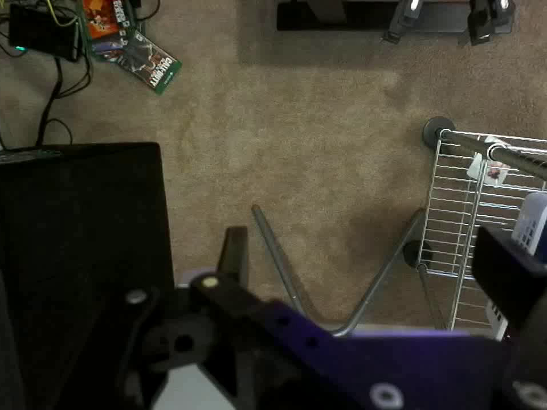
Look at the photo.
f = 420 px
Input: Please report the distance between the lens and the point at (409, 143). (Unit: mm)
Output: 1317 mm
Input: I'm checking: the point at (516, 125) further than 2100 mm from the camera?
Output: no
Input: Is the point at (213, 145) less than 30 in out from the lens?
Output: no
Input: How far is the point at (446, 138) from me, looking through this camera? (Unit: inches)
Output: 46.0 in
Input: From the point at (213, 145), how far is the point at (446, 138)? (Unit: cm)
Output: 72.9 cm
